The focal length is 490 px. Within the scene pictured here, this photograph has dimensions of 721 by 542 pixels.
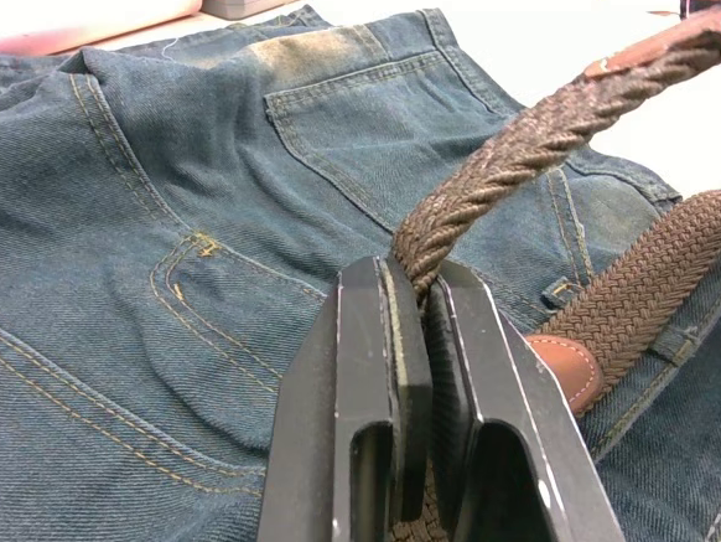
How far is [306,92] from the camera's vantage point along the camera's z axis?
30.5 cm

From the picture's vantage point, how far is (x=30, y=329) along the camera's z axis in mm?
186

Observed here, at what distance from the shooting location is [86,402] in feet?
0.537

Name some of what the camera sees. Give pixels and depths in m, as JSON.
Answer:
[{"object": "braided belt", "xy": [537, 130], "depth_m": 0.080}]

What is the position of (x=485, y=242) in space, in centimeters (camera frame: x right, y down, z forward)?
(5.6, -1.3, 22.0)

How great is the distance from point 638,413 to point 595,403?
17 millimetres

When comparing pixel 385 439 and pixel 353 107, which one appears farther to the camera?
pixel 353 107

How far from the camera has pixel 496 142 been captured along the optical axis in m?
0.084

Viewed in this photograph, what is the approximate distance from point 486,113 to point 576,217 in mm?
132

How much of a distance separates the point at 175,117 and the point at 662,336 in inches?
9.01

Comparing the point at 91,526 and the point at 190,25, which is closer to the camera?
the point at 91,526

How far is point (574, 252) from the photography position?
0.690ft

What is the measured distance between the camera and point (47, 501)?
5.55 inches

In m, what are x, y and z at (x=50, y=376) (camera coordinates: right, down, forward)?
(-0.108, 0.037, 0.171)

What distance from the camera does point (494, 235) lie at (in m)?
0.224

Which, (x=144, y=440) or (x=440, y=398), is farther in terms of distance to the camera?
(x=144, y=440)

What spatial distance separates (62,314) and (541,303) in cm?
18.8

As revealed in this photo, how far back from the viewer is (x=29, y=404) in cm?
16.4
